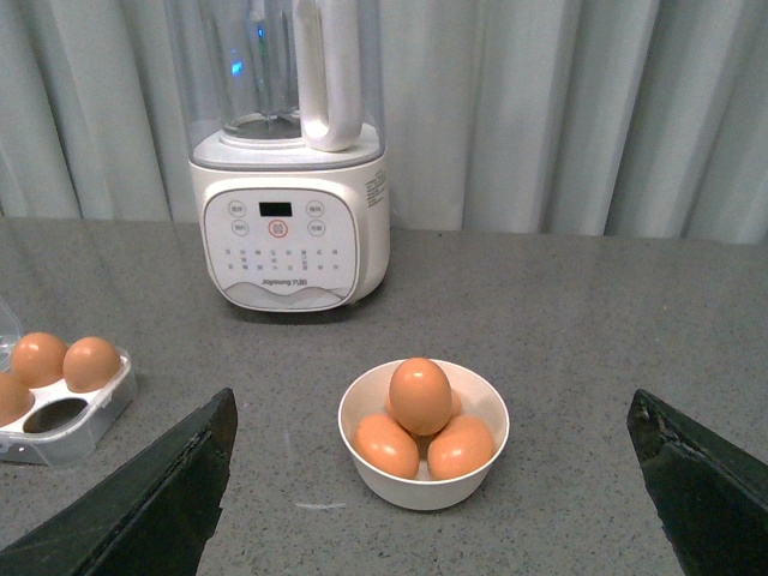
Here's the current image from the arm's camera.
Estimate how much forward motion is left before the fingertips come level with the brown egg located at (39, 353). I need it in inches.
around 9.1 in
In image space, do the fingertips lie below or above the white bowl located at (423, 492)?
above
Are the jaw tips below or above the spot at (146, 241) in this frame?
below
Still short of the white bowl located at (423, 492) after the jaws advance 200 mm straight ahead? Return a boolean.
false
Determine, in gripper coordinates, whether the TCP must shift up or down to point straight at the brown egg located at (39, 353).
down
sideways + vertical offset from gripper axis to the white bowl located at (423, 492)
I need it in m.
0.016 m right; 0.188 m down
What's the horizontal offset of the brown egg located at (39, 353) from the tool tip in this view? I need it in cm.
29.0 cm left
